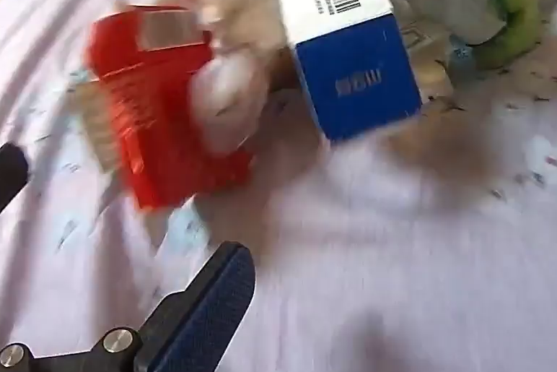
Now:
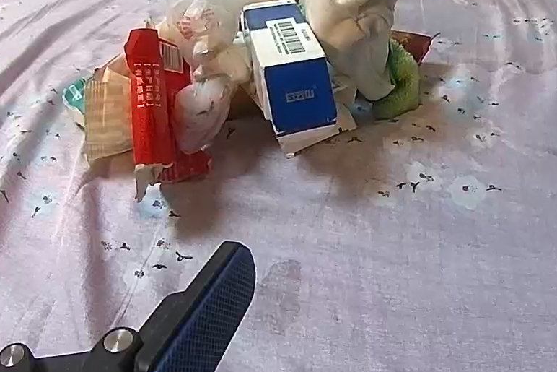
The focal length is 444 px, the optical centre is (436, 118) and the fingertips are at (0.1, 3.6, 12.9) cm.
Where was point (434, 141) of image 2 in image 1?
out of view
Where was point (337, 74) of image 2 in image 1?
[418, 20]
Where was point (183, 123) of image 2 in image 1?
[203, 125]
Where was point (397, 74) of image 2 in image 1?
[508, 5]
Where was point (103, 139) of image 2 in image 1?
[111, 150]
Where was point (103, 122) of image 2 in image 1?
[107, 131]
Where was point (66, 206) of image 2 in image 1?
[89, 238]
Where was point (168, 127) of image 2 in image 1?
[184, 129]
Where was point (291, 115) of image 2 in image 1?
[346, 115]
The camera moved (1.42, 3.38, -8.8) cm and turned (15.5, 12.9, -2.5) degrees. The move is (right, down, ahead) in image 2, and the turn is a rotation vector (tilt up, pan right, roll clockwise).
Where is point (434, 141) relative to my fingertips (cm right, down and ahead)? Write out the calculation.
Match in image 1: out of view, so can't triangulate
Depth ≈ 29.1 cm
Right of the camera = (x - centre x) * depth / focal length = (434 - 436) * 29.1 / 444 = -0.1 cm
Down from the camera = (y - centre y) * depth / focal length = (141 - 118) * 29.1 / 444 = 1.5 cm
From the fingertips = (right, down, depth) - fingertips = (-0.1, 1.5, 29.1) - (0.1, 3.6, 12.9) = (-0.2, -2.1, 16.2) cm
Would the fingertips close on that exact spot? no
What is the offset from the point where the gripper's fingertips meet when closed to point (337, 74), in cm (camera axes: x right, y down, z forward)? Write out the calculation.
Match in image 1: (418, 20)
Lens distortion: small
Without the rotation = (418, 20) rotated by (-15.5, -12.9, 2.5) degrees = (318, 138)
Shift in y = 138 - 74 = 64 px
Pixels from centre = 138 - 118 = 20 px
Depth = (focal length * move down - pixels from centre * move ahead) / shift = (444 * 3.38 - 20 * (-8.8)) / 64 = (1500.72 - (-176)) / 64 = 1676.72 / 64 = 26.2 cm
Right of the camera ≈ -6.0 cm
Down from the camera ≈ -2.7 cm
From the fingertips = (right, down, depth) - fingertips = (-6.0, -2.7, 26.2) - (0.1, 3.6, 12.9) = (-6.1, -6.3, 13.3) cm
Would the fingertips close on that exact spot? no
